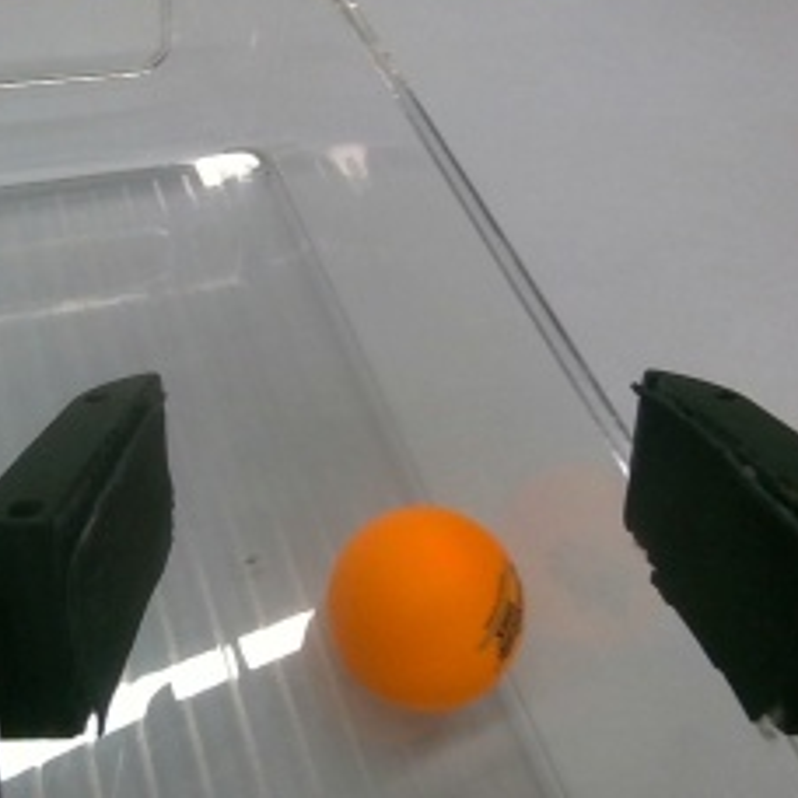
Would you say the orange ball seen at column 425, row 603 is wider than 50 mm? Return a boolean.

False

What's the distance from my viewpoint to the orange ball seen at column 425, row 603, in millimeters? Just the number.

140

